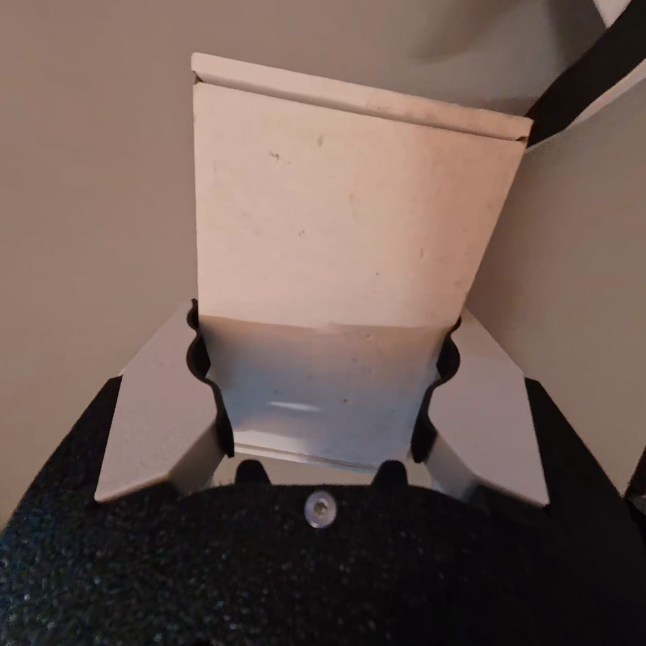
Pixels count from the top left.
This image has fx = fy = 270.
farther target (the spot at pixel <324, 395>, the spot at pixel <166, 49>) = The spot at pixel <166, 49>
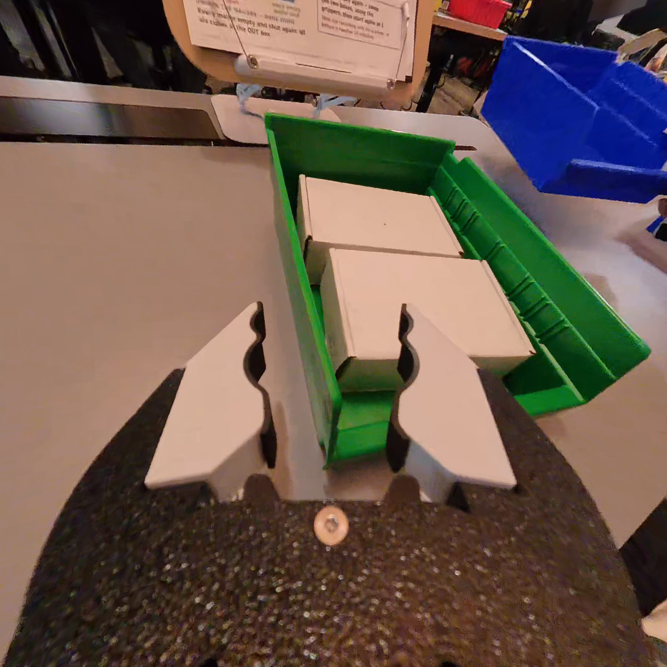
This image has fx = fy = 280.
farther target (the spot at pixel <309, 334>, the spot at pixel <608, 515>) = The spot at pixel <608, 515>
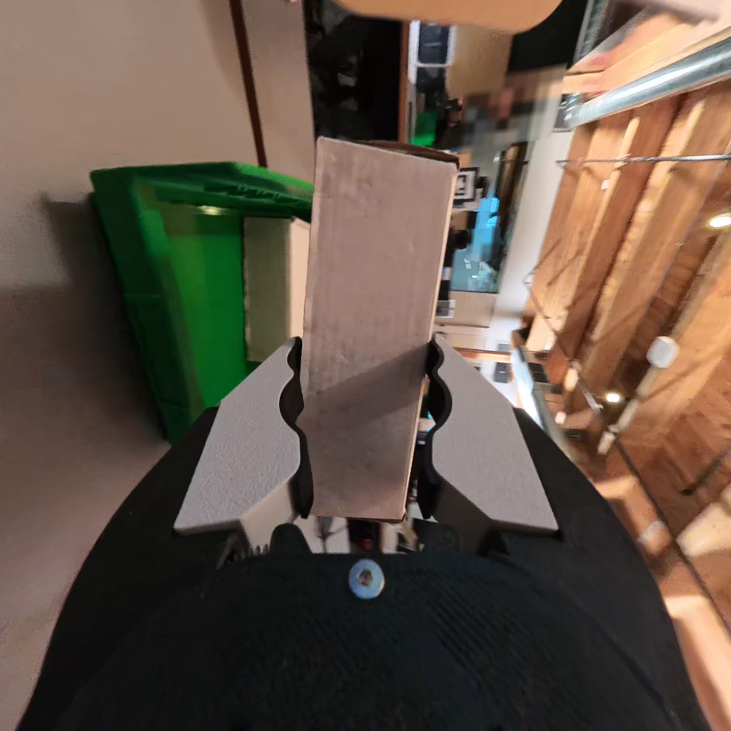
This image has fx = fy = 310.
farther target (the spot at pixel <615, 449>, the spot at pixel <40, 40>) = The spot at pixel <615, 449>
